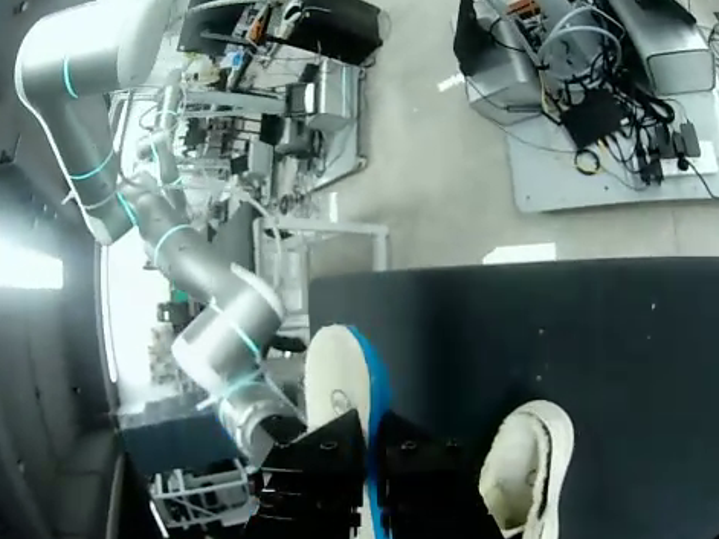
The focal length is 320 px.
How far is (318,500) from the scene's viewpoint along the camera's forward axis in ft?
0.212

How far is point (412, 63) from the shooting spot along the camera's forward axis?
148.6 cm

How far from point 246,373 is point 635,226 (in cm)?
102.2

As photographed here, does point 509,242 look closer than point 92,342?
Yes

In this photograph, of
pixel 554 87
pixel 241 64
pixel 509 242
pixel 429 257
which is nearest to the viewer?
pixel 554 87

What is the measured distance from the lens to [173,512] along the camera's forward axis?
257.6 centimetres

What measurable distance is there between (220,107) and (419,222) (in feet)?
4.807

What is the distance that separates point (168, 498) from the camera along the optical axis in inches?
101.36

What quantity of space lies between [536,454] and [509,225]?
0.948 m

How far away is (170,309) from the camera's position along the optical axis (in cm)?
412.0

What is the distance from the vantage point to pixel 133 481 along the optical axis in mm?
2967

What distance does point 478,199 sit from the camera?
1190mm

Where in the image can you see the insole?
(362, 504)

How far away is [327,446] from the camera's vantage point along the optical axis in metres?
0.081

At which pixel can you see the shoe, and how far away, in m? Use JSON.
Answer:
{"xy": [527, 481], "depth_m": 0.270}

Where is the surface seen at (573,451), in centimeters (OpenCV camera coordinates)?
(22.3, 18.3, 24.1)

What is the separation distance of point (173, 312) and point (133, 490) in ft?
9.103

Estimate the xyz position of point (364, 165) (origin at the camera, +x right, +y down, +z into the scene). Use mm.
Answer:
(25, -614, 1842)

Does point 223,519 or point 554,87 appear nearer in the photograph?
point 554,87
